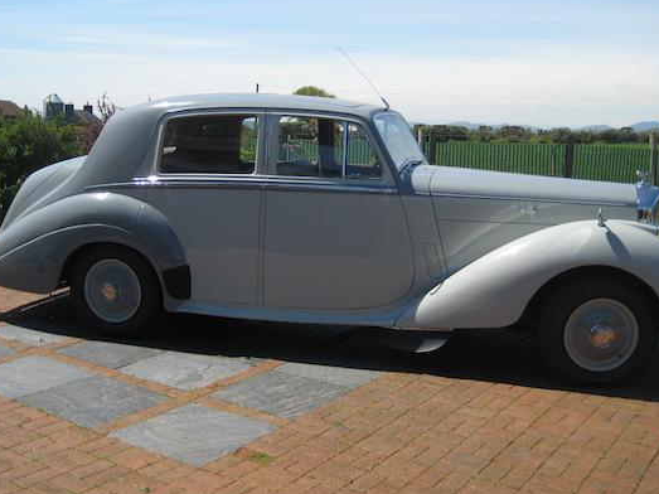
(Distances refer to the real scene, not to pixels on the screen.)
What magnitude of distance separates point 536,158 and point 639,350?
9.31m

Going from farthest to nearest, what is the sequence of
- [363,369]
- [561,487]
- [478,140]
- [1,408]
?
[478,140] → [363,369] → [1,408] → [561,487]

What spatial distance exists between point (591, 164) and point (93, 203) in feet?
33.3

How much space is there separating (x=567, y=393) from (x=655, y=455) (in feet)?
3.17

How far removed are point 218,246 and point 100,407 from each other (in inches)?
61.8

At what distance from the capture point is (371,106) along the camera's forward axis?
589 cm

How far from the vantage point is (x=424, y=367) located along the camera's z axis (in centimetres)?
543

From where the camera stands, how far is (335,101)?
586 centimetres

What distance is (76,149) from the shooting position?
503 inches

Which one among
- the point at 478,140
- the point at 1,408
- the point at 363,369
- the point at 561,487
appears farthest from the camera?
the point at 478,140

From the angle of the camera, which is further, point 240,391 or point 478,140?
point 478,140

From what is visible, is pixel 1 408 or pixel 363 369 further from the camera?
pixel 363 369

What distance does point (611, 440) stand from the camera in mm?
4201

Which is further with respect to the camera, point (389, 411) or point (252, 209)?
point (252, 209)

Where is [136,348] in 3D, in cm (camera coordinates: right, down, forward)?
(-146, 77, 577)

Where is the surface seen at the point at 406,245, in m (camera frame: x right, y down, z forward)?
(0.55, -0.01, 5.39)

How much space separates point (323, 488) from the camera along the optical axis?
359cm

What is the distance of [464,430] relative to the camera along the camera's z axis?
14.1 ft

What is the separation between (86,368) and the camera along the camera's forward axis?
17.2 ft

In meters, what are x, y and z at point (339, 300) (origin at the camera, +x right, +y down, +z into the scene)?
(0.07, 0.39, 5.51)

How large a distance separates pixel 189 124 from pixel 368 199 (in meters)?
1.56

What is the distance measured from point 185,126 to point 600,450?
3718 mm

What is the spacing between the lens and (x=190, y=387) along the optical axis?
4.93 metres
